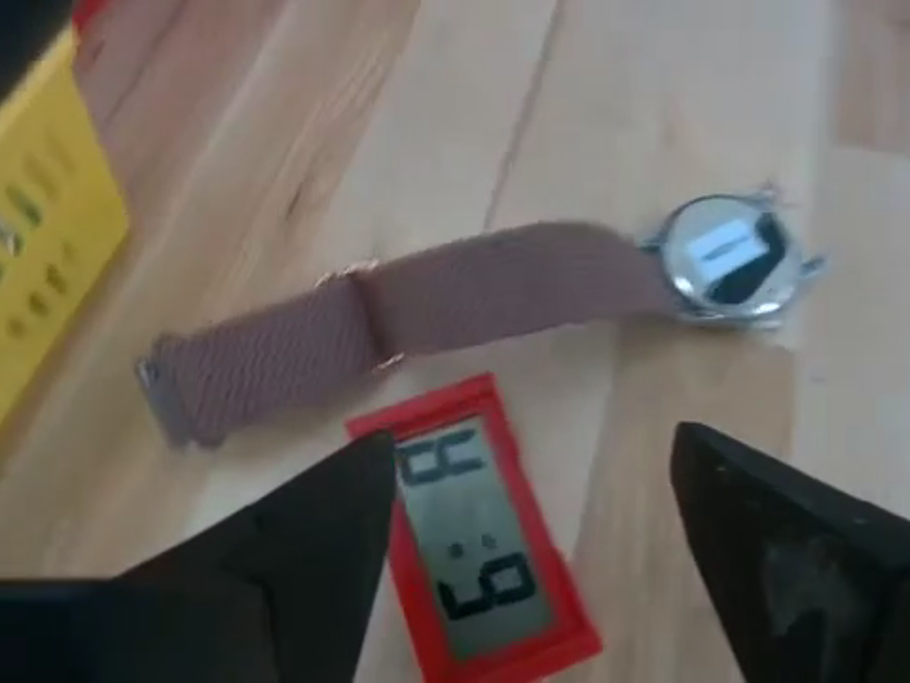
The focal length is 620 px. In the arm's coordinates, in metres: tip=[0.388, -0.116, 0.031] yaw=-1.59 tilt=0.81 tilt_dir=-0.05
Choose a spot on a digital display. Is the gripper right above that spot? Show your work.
Digital display: at (476, 532)
Going straight down, the gripper lands at: (528, 496)
Error right in the picture ≈ -0.012 m
Error up in the picture ≈ -0.008 m
Picture right, in the arm's axes = (cos(yaw), sin(yaw)) = (cos(-1.59), sin(-1.59)) = (-0.019, -1.000)
Picture up, in the arm's axes = (-sin(yaw), cos(yaw)) = (1.000, -0.019)
Move = error right × picture right + error up × picture up = -0.012 × (-0.019, -1.000) + (-0.008) × (1.000, -0.019) = (-0.008, 0.012) m
Target = tip + move = (0.388, -0.116) + (-0.008, 0.012) = (0.380, -0.104) m
Distance to move = √((-0.008)² + 0.012²) = 0.014 m
Lined up (within 0.02 m)? 0.014 < 0.02, so yes
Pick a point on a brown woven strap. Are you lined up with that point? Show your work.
Brown woven strap: at (406, 325)
Going straight down, the gripper lands at: (528, 496)
Error right in the picture ≈ -0.028 m
Error up in the picture ≈ 0.035 m
Picture right, in the arm's axes = (cos(yaw), sin(yaw)) = (cos(-1.59), sin(-1.59)) = (-0.019, -1.000)
Picture up, in the arm's axes = (-sin(yaw), cos(yaw)) = (1.000, -0.019)
Move = error right × picture right + error up × picture up = -0.028 × (-0.019, -1.000) + 0.035 × (1.000, -0.019) = (0.036, 0.027) m
Target = tip + move = (0.388, -0.116) + (0.036, 0.027) = (0.424, -0.089) m
Distance to move = √(0.036² + 0.027²) = 0.045 m
Lined up (within 0.02 m)? 0.045 ≥ 0.02, so no
